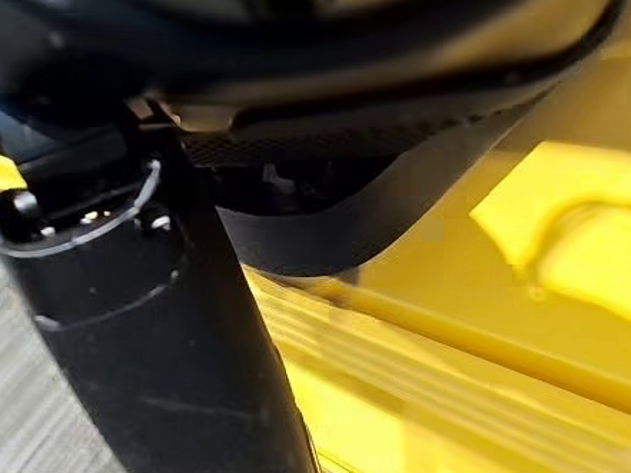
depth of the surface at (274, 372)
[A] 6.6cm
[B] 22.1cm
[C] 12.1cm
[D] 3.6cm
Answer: [A]
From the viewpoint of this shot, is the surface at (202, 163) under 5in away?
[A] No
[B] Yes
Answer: [B]
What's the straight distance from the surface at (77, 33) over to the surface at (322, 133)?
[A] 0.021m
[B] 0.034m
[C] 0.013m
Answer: [B]
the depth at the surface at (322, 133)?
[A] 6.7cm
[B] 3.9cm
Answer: [A]
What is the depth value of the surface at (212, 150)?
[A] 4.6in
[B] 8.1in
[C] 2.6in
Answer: [C]
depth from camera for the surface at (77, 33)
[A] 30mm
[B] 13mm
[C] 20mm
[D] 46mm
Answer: [D]
